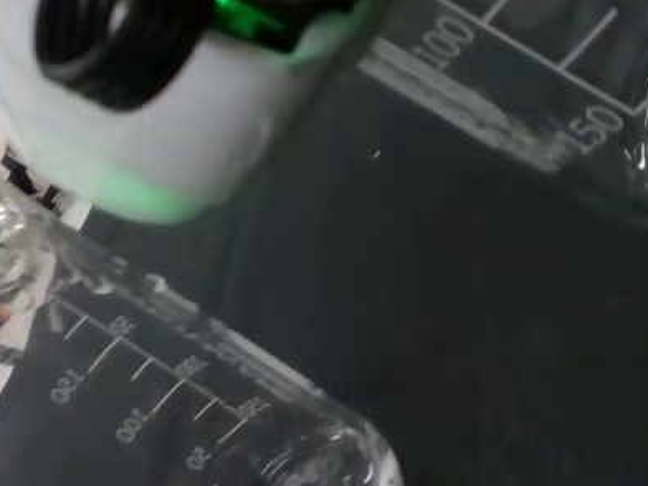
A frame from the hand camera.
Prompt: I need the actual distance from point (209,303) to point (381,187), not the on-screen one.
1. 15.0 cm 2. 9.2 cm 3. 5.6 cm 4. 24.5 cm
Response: 2

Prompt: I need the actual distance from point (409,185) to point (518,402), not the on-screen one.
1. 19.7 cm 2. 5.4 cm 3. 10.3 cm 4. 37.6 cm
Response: 3

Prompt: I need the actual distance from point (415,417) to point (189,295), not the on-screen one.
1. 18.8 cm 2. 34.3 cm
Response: 1

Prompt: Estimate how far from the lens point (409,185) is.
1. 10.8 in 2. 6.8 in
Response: 1

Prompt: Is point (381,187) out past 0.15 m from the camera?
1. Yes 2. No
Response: 1

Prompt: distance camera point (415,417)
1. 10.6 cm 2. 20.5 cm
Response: 2

